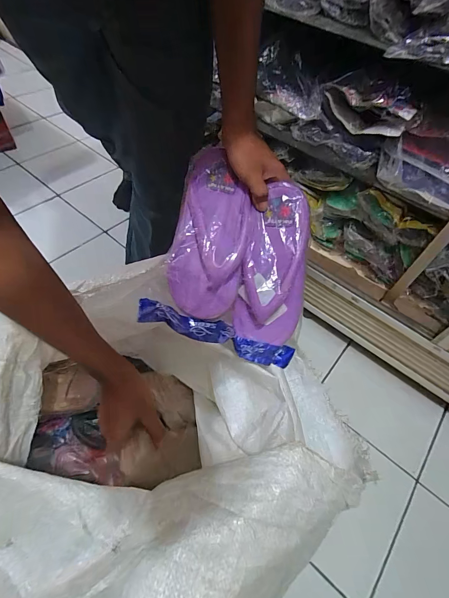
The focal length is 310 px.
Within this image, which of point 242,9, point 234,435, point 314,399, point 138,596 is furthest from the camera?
point 314,399

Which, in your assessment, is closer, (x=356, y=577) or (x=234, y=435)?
(x=234, y=435)

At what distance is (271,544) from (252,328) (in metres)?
0.275

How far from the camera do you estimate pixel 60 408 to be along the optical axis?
0.568 m

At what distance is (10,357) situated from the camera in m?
0.452

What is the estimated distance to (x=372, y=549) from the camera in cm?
67.9

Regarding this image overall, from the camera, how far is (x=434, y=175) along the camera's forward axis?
627 mm

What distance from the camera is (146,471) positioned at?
1.473ft

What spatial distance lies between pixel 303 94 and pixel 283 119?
0.213ft

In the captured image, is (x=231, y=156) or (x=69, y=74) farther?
(x=69, y=74)

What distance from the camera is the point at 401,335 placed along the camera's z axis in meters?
0.791

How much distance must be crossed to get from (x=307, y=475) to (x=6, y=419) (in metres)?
0.423

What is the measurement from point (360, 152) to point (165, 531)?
0.783m

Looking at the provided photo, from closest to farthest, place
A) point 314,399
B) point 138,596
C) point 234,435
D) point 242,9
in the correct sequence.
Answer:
1. point 138,596
2. point 242,9
3. point 234,435
4. point 314,399

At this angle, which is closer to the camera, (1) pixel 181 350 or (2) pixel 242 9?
(2) pixel 242 9

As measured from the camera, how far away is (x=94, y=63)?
564 millimetres

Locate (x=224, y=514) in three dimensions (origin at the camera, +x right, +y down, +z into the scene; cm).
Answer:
(0.0, 21.0, 29.7)

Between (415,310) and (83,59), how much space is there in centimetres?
93.1

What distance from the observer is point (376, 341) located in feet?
2.809

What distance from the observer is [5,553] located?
375 mm

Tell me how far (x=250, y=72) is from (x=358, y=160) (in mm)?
400

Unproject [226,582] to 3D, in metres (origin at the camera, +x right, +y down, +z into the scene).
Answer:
(0.002, 0.253, 0.273)

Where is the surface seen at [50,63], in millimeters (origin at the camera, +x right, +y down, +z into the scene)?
(-331, -449, 582)
